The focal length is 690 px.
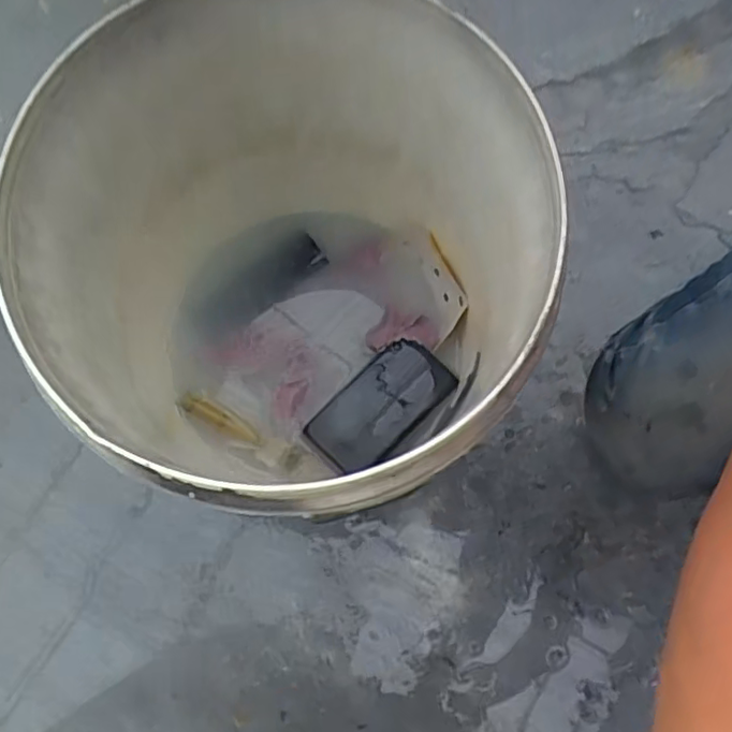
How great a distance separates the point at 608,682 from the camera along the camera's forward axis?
0.642m

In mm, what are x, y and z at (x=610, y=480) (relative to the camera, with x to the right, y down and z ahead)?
(247, 116, 694)

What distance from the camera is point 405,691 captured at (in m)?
0.639

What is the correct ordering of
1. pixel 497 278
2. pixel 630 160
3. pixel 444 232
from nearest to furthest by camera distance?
pixel 497 278 → pixel 444 232 → pixel 630 160

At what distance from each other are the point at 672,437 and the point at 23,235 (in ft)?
1.395

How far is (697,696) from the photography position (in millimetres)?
280

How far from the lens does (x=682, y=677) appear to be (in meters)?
0.289

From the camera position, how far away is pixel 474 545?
67.2cm

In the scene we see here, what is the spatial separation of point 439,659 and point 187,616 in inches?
9.46

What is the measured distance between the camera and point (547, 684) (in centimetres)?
64.2

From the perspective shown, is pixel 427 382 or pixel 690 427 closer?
pixel 690 427

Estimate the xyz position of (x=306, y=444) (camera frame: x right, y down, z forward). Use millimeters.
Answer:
(-52, 69, 600)

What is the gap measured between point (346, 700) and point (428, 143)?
1.622ft

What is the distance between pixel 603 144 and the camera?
0.753 meters

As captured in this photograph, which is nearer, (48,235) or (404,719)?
(48,235)

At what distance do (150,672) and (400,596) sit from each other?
0.243 metres

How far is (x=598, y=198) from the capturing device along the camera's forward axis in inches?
29.13

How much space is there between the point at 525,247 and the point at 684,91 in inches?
20.17

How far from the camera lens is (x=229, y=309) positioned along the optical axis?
0.664 meters

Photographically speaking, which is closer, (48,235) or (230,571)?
(48,235)

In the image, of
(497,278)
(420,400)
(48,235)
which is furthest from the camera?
(420,400)

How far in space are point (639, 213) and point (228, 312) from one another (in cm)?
45.8

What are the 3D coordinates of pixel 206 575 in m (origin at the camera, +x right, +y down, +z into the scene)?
(-0.151, 0.198, 0.650)
